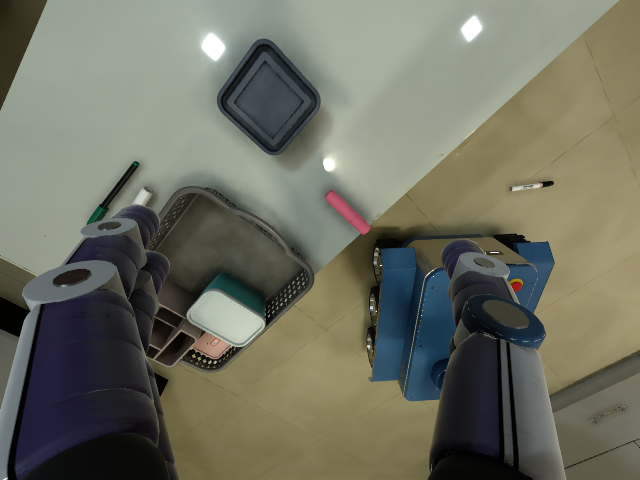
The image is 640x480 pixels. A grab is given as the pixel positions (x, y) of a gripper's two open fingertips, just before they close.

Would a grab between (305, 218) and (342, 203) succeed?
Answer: No

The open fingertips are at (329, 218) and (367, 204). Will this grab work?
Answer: Yes

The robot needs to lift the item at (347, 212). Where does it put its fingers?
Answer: [[338, 218], [356, 201]]

